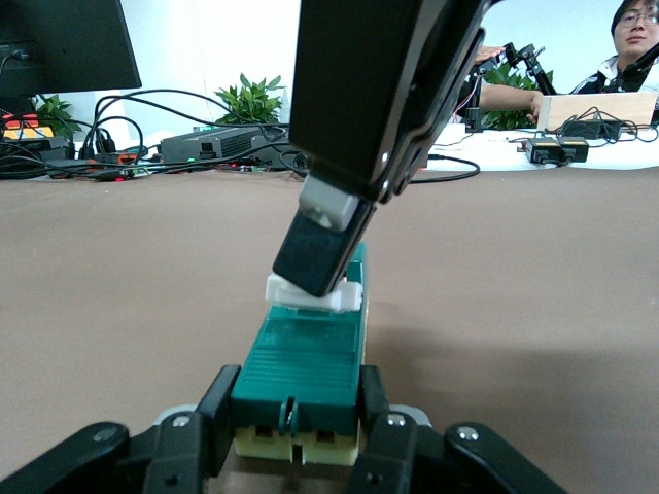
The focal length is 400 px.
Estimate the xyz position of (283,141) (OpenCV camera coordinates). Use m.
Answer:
(-0.083, -0.186, 0.674)

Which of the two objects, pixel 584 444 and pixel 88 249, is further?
pixel 88 249

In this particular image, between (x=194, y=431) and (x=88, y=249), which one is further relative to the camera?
(x=88, y=249)

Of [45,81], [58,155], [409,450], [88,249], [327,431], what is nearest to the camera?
[409,450]

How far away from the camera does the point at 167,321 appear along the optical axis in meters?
0.239

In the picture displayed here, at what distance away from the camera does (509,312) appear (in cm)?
23.1

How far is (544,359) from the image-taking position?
0.625 feet

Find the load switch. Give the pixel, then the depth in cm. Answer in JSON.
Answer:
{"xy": [306, 354], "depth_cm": 15.3}

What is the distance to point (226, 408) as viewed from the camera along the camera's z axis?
5.31 inches

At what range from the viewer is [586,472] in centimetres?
13.4

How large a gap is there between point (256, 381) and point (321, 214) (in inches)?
2.50

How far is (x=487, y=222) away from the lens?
381 millimetres

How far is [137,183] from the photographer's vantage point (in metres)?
0.629

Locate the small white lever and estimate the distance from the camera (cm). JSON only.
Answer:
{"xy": [348, 296], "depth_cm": 16.9}

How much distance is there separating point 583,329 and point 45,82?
3.243 feet

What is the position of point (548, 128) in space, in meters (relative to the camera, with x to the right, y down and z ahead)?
(0.592, -0.340, 1.088)

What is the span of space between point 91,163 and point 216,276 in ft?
1.890

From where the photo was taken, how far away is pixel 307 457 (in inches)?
5.45

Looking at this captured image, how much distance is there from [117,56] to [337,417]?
2.837 ft
